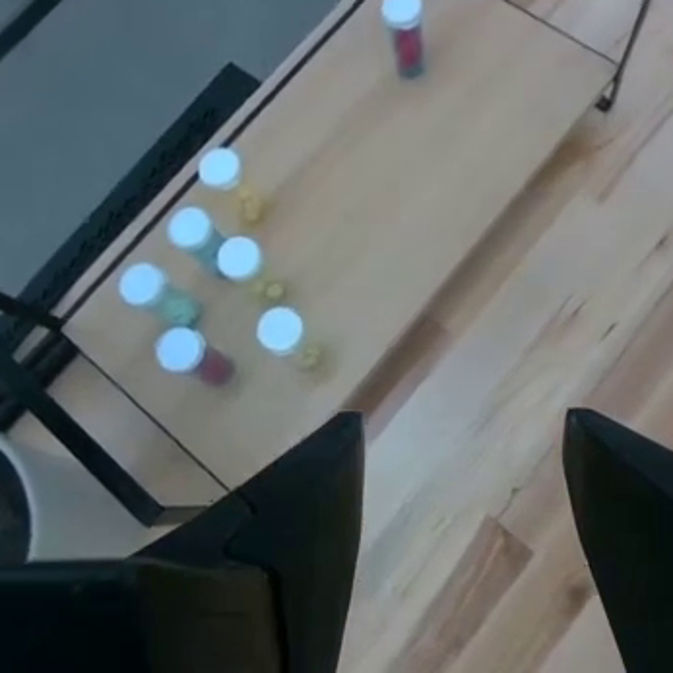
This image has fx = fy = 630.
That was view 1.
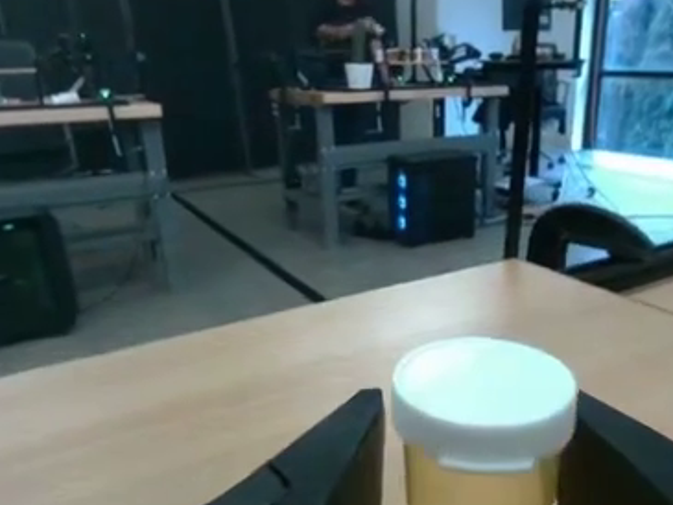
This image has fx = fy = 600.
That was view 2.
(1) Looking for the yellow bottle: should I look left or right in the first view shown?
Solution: left
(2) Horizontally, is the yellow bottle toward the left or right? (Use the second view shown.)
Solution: right
